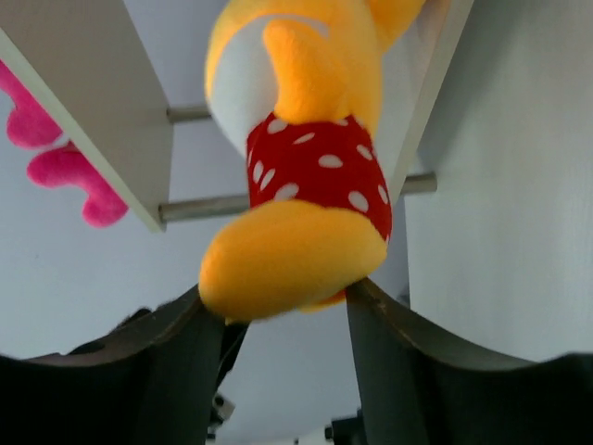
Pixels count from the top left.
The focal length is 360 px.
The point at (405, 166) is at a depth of 15 in.
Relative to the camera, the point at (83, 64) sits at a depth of 11 in.
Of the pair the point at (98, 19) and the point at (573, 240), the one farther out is the point at (98, 19).
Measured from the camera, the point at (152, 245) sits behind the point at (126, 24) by 10 in.
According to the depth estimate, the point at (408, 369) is 3 in from the camera.
